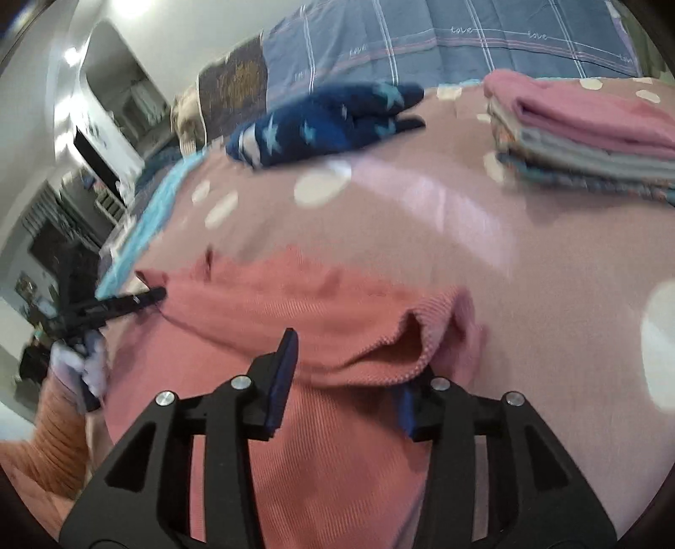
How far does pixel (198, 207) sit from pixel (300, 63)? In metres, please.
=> That's roughly 0.729 m.
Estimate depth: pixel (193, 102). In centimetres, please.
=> The depth is 101.8 cm.
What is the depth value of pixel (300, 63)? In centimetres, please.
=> 75.7 cm or so.
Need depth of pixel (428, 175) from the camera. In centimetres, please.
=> I'd say 20.0 cm.
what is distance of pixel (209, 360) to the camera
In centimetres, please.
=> About 18.8 cm.
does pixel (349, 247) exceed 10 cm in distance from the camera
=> Yes.
